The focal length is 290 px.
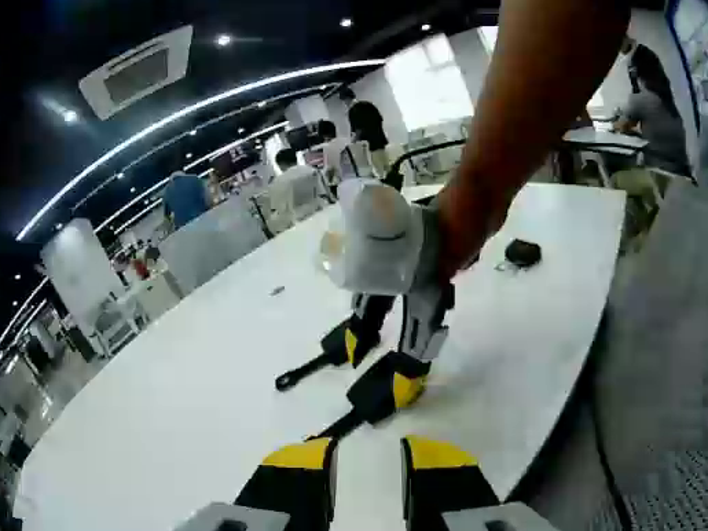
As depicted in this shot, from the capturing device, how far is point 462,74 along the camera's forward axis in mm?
3627

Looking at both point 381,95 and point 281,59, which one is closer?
point 281,59

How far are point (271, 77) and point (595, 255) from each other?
202.73 inches

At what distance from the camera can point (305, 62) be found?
3.936 meters

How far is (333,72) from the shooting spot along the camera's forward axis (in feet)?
15.161

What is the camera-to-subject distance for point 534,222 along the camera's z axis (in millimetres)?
687

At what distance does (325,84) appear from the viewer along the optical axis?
16.874ft

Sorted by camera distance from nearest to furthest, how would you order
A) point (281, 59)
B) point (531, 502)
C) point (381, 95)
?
point (531, 502) < point (281, 59) < point (381, 95)

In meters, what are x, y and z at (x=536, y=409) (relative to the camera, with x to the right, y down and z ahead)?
(0.247, 0.188, 0.300)

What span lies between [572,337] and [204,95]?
5.165 m

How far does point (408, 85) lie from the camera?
4.343 meters

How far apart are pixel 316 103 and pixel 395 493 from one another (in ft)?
21.903

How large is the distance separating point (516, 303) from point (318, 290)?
45.3 cm

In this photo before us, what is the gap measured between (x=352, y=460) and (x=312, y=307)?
1.277ft

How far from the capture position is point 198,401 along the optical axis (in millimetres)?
376

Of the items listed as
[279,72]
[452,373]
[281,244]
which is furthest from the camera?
[279,72]

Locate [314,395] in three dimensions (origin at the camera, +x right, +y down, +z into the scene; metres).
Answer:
(-0.059, 0.186, 0.387)

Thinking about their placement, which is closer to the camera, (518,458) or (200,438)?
(518,458)

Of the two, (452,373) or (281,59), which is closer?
(452,373)

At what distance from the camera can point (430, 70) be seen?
3932 millimetres

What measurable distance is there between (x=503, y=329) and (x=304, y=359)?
34.3cm

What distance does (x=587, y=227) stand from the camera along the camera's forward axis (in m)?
0.570

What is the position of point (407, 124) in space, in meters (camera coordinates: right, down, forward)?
(0.921, -2.533, 4.697)
